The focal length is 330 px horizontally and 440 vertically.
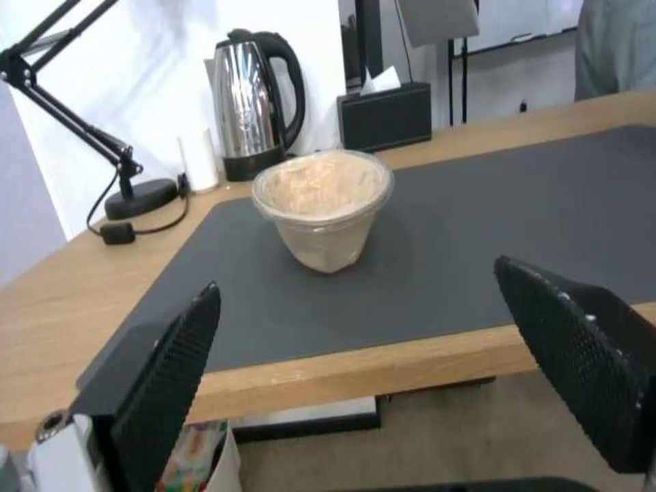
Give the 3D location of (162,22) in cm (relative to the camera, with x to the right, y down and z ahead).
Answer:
(-38.2, -40.5, 76.3)

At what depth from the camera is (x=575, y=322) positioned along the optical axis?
0.083 metres

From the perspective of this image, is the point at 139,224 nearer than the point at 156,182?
Yes

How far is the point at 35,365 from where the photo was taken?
11.41 inches

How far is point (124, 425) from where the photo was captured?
6.7 cm

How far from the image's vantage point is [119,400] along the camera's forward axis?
6.9 cm

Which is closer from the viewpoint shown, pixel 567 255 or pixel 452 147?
pixel 567 255

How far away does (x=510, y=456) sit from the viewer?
1.078 meters

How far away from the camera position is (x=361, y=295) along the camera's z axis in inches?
11.70

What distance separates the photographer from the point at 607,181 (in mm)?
410

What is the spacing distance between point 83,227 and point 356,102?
0.767 meters

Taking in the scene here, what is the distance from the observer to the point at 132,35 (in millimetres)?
769

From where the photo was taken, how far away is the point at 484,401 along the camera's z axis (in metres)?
1.255

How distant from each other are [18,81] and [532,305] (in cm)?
81.1

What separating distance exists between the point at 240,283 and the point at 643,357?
1.053ft

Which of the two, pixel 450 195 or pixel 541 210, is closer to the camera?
pixel 541 210

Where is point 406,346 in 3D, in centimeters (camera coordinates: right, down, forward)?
(5.5, 4.8, 22.8)

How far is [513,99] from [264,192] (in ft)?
10.282

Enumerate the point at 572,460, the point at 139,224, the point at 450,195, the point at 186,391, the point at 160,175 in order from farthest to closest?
the point at 572,460 → the point at 160,175 → the point at 139,224 → the point at 450,195 → the point at 186,391

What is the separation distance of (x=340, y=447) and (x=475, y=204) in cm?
97.4

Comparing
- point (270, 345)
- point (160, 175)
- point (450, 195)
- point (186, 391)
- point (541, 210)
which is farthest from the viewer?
point (160, 175)

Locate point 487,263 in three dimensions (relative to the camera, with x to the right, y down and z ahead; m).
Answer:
(0.152, 0.007, 0.311)

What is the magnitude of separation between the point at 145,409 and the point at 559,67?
11.620 feet
